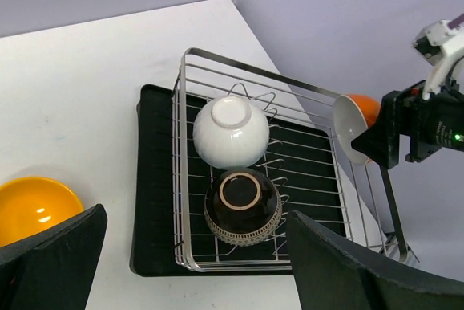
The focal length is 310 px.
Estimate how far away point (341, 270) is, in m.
0.088
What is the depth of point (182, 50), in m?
0.622
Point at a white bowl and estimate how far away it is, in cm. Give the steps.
Pixel: (231, 128)
Opposite edges: (193, 132), (268, 132)
Size in the image = 268 - 193 = 75 px
True size ≈ 10.9 cm
Depth = focal length × true size / size in the image = 310 × 10.9 / 75 = 45.1 cm
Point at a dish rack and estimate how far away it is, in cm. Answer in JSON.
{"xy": [299, 161], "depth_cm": 61.3}
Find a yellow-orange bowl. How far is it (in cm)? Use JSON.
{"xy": [26, 205], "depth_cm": 38.7}
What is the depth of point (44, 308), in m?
0.096
